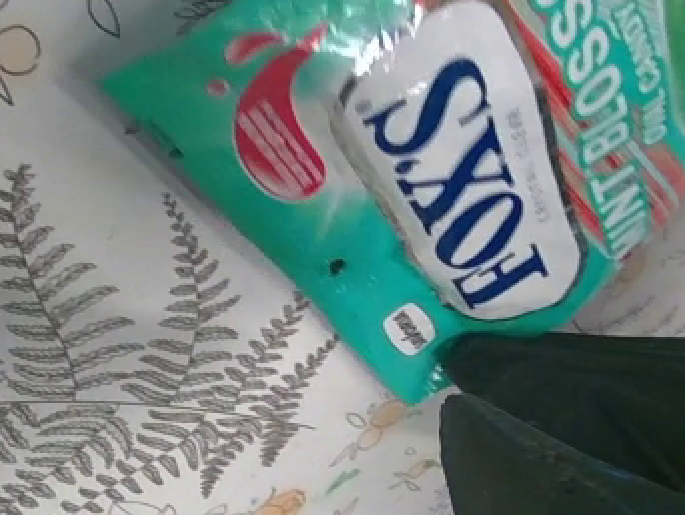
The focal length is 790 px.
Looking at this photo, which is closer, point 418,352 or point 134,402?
point 134,402

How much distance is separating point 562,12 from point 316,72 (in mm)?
44

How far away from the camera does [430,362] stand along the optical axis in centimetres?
19.7

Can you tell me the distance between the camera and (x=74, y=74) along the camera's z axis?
0.117 metres

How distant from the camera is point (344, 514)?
0.253m

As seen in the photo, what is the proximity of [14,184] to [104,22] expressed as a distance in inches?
1.15

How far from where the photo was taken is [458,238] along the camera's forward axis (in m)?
0.162

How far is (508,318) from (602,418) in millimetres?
36

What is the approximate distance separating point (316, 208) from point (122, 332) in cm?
4.6

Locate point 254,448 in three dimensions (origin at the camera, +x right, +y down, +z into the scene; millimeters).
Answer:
(-23, 50, 202)

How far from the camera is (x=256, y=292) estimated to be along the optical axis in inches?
6.65

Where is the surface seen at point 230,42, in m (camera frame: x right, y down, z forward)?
(-0.017, -0.032, 0.119)

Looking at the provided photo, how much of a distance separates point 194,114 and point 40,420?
0.241 feet

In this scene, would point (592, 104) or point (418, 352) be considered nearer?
point (592, 104)

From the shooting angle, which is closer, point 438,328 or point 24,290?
point 24,290

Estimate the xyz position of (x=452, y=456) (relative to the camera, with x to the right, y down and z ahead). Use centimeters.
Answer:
(2.0, 3.6, 14.5)

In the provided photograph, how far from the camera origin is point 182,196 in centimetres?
14.3

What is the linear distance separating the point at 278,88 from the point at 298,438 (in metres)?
0.114

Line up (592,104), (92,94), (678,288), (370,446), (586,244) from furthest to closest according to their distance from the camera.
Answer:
(678,288) → (370,446) → (586,244) → (592,104) → (92,94)

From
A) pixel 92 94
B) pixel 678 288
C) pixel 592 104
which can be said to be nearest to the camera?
pixel 92 94

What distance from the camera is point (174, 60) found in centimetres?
11.8

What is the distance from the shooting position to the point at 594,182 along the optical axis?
0.556 feet

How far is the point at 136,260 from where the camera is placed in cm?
14.4
